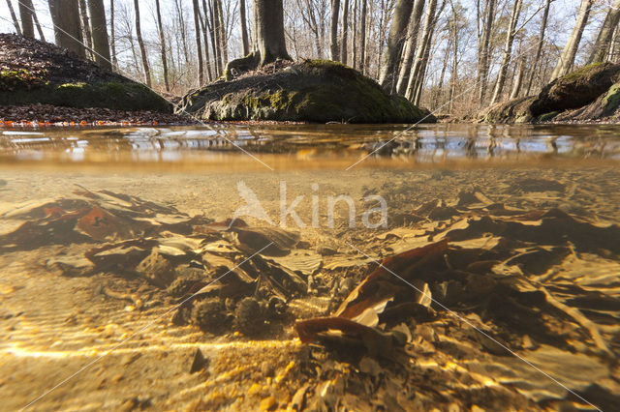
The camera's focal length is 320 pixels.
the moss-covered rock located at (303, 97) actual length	10.8 feet.
